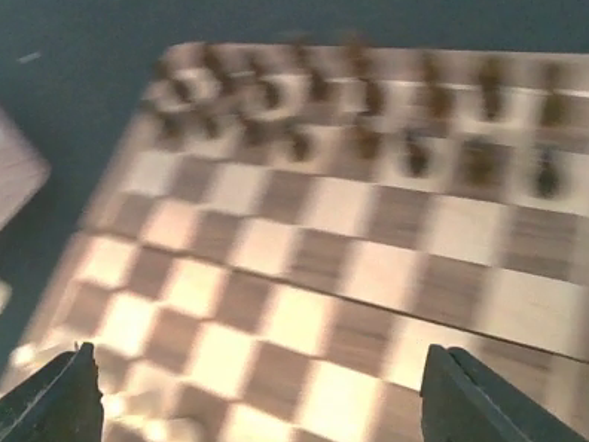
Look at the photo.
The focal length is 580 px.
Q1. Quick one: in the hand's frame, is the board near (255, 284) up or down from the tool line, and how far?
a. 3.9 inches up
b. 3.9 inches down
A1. b

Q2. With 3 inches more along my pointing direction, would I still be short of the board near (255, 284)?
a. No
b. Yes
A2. b

